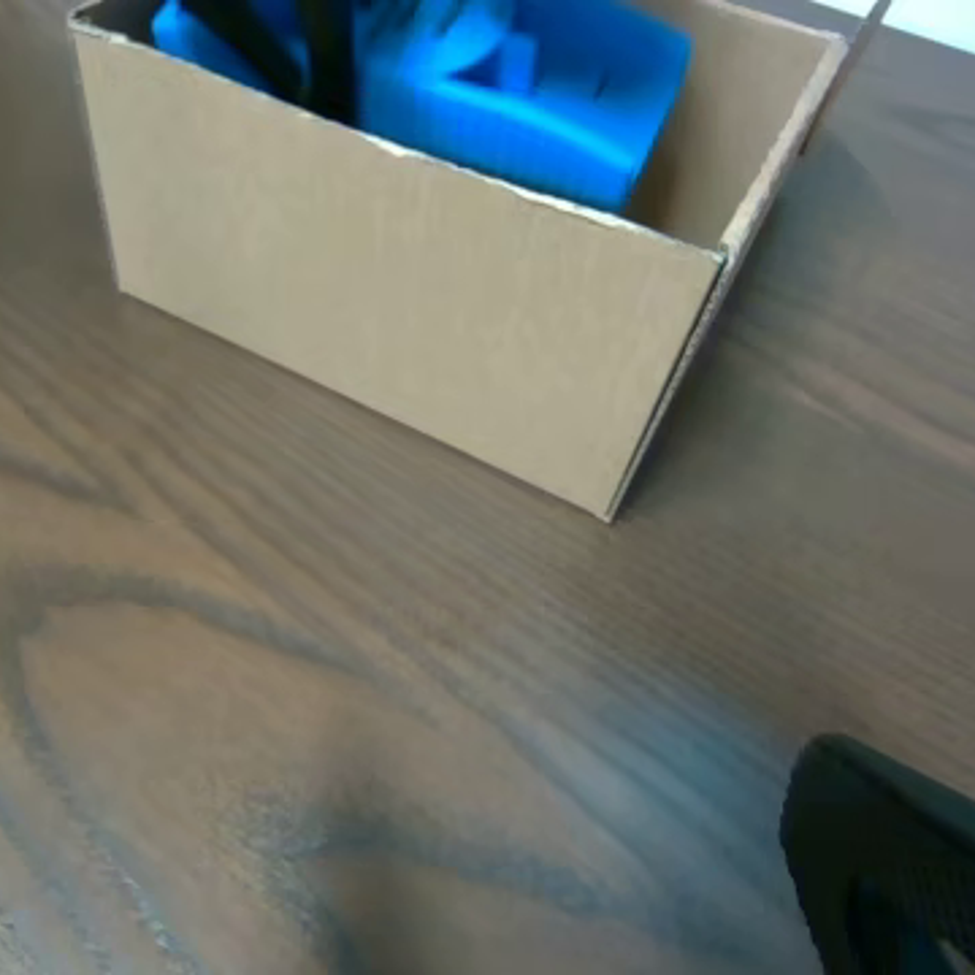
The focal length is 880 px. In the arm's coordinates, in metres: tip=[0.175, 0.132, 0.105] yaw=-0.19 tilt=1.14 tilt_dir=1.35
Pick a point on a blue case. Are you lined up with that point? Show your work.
Blue case: at (529, 93)
Spot straight below the gripper: below the picture
Error right in the picture ≈ 0.043 m
Error up in the picture ≈ 0.194 m
Picture right, in the arm's axes = (cos(yaw), sin(yaw)) = (cos(-0.19), sin(-0.19)) = (0.982, -0.189)
Picture up, in the arm's axes = (-sin(yaw), cos(yaw)) = (0.189, 0.982)
Move = error right × picture right + error up × picture up = 0.043 × (0.982, -0.189) + 0.194 × (0.189, 0.982) = (0.079, 0.182) m
New position = tip + move = (0.175, 0.132) + (0.079, 0.182) = (0.254, 0.314) m
Length of the move = √(0.079² + 0.182²) = 0.198 m
Lined up (within 0.02 m)? 0.198 ≥ 0.02, so no
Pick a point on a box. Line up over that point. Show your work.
Box: at (494, 310)
Spot straight below the gripper: below the picture
Error right in the picture ≈ 0.036 m
Error up in the picture ≈ 0.152 m
Picture right, in the arm's axes = (cos(yaw), sin(yaw)) = (cos(-0.19), sin(-0.19)) = (0.982, -0.189)
Picture up, in the arm's axes = (-sin(yaw), cos(yaw)) = (0.189, 0.982)
Move = error right × picture right + error up × picture up = 0.036 × (0.982, -0.189) + 0.152 × (0.189, 0.982) = (0.064, 0.142) m
New position = tip + move = (0.175, 0.132) + (0.064, 0.142) = (0.239, 0.274) m
Length of the move = √(0.064² + 0.142²) = 0.156 m
Lined up before the move (within 0.02 m)? 0.156 ≥ 0.02, so no
